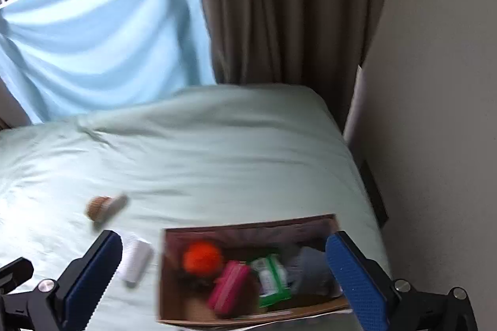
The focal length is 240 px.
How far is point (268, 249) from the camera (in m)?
0.453
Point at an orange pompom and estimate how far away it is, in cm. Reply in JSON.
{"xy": [202, 257], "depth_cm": 40.2}
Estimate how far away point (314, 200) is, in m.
0.518
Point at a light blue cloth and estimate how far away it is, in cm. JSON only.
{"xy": [95, 41], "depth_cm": 85.2}
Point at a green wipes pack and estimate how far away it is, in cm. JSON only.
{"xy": [271, 280], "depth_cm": 38.4}
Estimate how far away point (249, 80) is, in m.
0.797
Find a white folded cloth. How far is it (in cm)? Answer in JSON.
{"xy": [137, 260], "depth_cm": 46.4}
